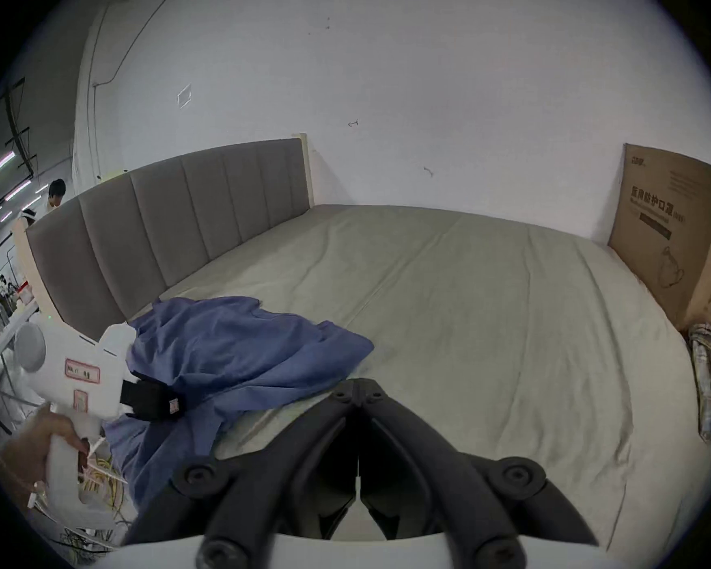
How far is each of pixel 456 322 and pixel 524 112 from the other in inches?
35.50

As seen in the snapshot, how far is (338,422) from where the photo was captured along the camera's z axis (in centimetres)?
7.6

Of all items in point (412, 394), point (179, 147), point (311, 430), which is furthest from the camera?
point (179, 147)

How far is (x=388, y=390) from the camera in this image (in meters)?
0.258

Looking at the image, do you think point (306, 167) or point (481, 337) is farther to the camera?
point (306, 167)

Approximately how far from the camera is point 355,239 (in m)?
0.663

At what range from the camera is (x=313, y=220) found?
0.876m

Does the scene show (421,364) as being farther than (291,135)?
No

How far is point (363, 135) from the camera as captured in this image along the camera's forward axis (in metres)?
0.880

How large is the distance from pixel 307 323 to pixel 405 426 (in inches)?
12.18

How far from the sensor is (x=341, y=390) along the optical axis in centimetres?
9.7

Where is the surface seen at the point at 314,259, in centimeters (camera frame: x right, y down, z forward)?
(-10.3, -6.2, 56.9)

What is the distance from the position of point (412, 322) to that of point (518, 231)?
2.127 ft

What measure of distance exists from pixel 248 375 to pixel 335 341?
13.1 cm

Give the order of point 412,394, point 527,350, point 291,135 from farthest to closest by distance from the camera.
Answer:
point 291,135 > point 527,350 > point 412,394

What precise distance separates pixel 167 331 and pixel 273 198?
682mm

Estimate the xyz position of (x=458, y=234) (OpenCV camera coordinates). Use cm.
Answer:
(32.0, -15.6, 66.3)

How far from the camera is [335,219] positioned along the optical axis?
86.3 cm

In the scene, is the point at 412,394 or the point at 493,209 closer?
the point at 412,394

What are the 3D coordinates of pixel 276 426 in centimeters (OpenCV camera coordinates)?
(-9.0, 16.1, 22.1)

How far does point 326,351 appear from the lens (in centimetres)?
29.2

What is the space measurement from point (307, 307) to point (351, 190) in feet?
2.652

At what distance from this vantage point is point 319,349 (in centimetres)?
29.5
